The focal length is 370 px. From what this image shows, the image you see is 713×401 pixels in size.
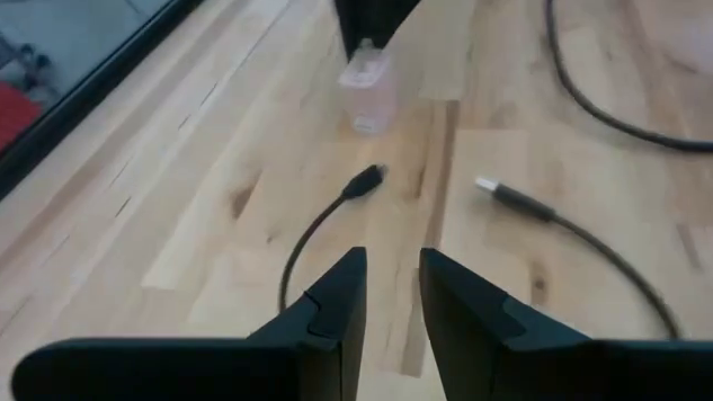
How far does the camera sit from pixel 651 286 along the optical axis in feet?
0.591

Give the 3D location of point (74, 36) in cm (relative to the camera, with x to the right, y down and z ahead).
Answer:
(-169.2, -98.5, 219.8)

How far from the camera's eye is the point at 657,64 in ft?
0.873

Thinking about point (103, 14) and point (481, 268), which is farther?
point (103, 14)

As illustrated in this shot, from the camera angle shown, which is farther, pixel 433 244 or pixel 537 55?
pixel 537 55

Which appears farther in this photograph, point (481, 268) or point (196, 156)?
point (196, 156)

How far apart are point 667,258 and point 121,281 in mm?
333

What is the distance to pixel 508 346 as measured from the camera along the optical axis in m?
0.056

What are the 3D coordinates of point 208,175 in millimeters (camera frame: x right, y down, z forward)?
(-122, -21, 303)

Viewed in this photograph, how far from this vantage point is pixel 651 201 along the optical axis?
0.213 m

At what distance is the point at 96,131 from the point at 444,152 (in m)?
0.352

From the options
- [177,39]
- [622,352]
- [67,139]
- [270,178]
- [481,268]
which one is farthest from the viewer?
[177,39]

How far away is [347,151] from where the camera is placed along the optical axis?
29.0 cm

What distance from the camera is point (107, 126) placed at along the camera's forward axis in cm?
37.8

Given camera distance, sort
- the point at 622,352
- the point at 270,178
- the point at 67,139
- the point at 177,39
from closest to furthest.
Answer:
1. the point at 622,352
2. the point at 270,178
3. the point at 67,139
4. the point at 177,39

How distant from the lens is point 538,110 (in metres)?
0.279

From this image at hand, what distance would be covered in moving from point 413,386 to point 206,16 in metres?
0.518

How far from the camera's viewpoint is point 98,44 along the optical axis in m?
2.304

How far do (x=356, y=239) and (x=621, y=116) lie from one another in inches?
7.77

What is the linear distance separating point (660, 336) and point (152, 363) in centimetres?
21.6

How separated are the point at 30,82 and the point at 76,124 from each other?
7.757ft

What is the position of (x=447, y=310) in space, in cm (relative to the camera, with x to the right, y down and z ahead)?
(2.0, 2.4, 8.0)

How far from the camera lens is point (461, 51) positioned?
13.86 inches
